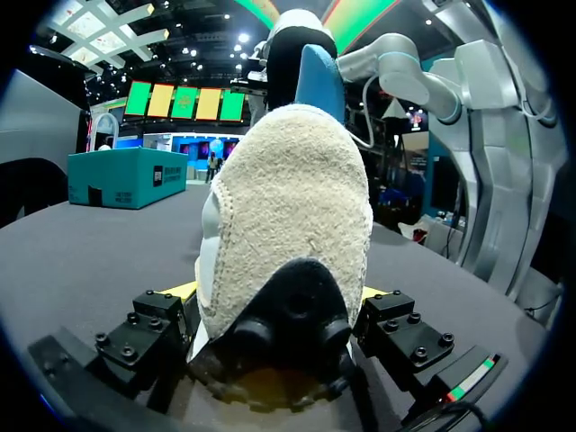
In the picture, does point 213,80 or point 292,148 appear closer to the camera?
point 292,148

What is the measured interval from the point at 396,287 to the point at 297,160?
0.191 meters

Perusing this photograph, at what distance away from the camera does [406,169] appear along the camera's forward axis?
285.3 centimetres

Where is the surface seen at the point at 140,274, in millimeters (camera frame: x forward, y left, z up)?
(141, 137, -57)

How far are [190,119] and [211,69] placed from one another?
1720 millimetres

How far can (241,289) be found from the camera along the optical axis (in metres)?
0.055

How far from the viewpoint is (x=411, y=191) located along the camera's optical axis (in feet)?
8.598

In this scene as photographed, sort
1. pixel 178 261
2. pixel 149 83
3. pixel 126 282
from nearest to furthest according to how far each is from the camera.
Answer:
pixel 126 282, pixel 178 261, pixel 149 83

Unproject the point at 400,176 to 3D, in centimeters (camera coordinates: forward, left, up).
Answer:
(291.6, -212.0, 69.7)

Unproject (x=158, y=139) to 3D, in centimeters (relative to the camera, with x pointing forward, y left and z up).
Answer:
(429.0, 351.5, 215.4)

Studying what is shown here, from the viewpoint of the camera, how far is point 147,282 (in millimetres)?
134

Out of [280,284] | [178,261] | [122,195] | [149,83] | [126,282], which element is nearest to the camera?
[280,284]

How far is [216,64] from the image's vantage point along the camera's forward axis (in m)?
4.102

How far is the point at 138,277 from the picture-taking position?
0.441ft

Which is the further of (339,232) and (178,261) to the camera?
(178,261)

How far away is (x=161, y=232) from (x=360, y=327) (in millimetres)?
282

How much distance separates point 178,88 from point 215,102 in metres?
1.326

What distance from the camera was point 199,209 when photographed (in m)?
0.416

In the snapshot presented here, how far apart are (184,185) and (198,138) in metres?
4.637

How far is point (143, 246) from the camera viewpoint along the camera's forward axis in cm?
19.5

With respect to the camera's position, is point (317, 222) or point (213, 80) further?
point (213, 80)

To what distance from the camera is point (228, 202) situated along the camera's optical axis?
6.0 centimetres

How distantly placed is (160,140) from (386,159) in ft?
18.062
